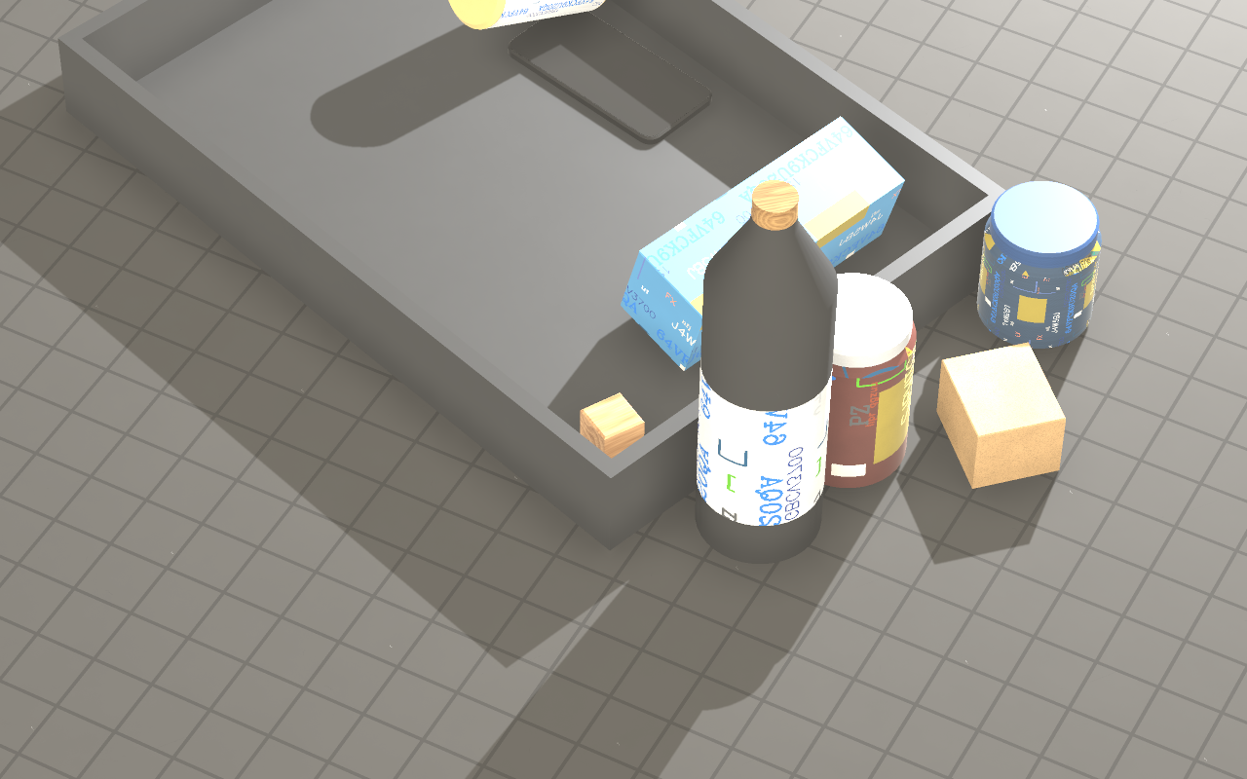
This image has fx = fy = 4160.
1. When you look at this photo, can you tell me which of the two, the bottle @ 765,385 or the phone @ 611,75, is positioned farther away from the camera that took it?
the phone
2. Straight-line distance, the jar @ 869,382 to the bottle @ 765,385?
0.12 metres
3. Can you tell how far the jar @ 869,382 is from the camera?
2.82 metres
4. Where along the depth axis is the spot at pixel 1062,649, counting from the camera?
2.81 metres
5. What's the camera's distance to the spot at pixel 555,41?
3.20 metres
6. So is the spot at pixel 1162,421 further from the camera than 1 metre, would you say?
yep
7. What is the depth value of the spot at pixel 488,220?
3.08 metres
